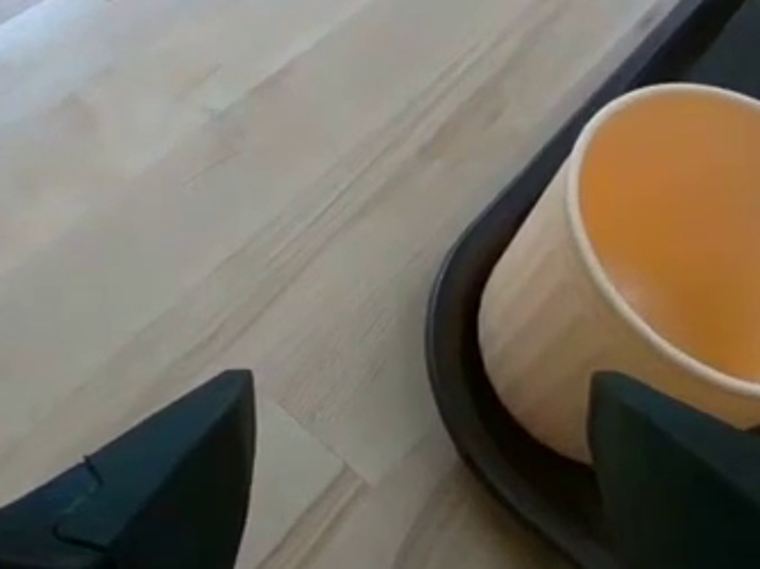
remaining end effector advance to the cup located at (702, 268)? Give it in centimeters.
12.8
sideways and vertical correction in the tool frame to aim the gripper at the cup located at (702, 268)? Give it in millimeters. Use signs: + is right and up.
98, -21
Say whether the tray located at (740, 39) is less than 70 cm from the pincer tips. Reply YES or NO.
YES.
